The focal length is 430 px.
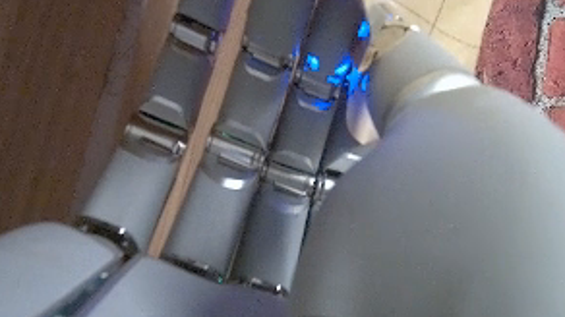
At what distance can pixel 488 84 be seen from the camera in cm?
46.8

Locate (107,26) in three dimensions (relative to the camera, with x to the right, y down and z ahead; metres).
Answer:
(-0.115, -0.080, 0.294)

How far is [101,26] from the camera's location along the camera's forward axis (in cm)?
29.0

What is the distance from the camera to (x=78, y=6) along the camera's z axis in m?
0.273

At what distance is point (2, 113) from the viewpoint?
235 mm

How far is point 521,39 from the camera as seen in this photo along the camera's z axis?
0.469m

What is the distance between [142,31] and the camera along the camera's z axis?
12.67 inches

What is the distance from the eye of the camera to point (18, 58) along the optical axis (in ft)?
0.795

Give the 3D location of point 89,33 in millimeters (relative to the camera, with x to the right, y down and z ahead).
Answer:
(-122, -73, 283)

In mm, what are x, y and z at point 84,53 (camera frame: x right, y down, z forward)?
(-124, -61, 280)

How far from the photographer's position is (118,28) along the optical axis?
30.4 cm

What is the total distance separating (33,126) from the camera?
0.251m
